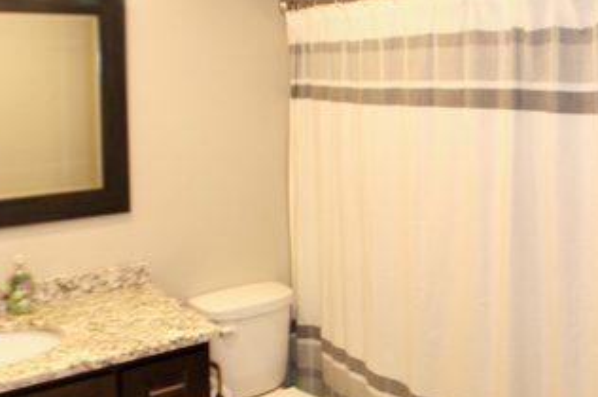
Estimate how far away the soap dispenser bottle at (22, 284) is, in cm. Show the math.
Edge pixels: (20, 260), (20, 316)
Physical span ≈ 19.1 cm
Span in the image = 316 − 260 = 56 px
Focal length ≈ 700 px
Depth = focal length × physical span / span in the image = 700 × 19.1 / 56 = 238.8 cm
